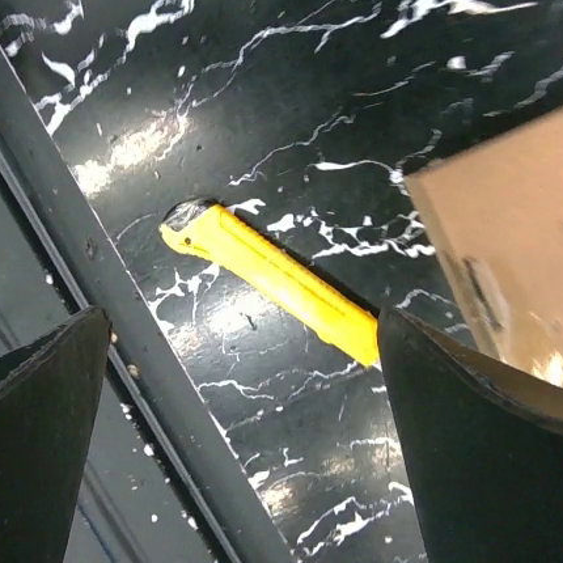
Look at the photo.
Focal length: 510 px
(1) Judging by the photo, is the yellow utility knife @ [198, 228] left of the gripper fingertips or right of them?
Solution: left
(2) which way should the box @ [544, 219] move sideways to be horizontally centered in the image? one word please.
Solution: left
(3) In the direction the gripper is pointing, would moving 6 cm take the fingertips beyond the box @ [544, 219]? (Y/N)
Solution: Y
